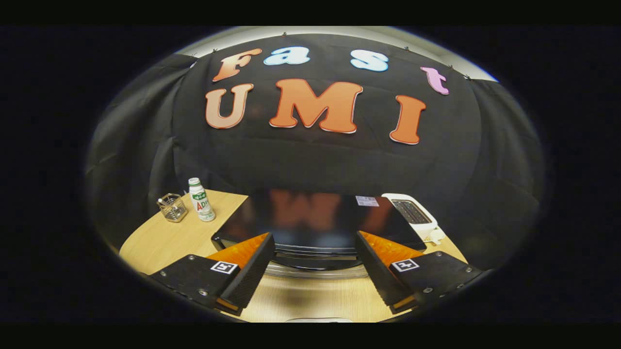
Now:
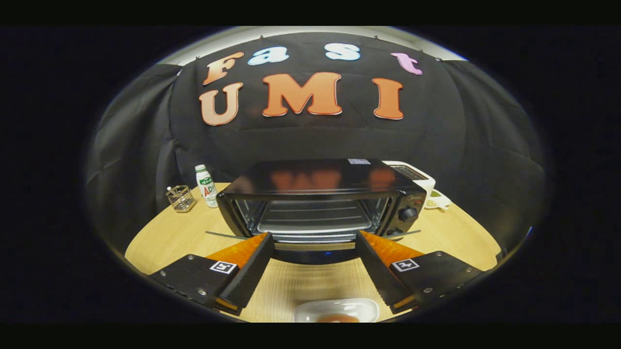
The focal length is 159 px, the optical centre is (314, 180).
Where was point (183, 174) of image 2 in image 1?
[178, 174]
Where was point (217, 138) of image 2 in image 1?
[218, 142]
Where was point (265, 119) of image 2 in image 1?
[271, 130]
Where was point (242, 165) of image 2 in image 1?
[241, 174]
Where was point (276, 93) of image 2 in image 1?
[288, 101]
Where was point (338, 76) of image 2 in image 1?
[360, 89]
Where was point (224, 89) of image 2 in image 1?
[233, 89]
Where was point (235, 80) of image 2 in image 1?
[246, 80]
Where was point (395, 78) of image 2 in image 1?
[420, 97]
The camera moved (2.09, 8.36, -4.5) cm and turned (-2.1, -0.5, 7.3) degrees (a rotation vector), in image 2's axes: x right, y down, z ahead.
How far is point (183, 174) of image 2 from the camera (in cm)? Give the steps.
In image 1: (178, 174)
Lens distortion: too large to triangulate
Depth ≈ 90.1 cm
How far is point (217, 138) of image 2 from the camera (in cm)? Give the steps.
In image 1: (218, 142)
Lens distortion: too large to triangulate
Depth ≈ 81.0 cm
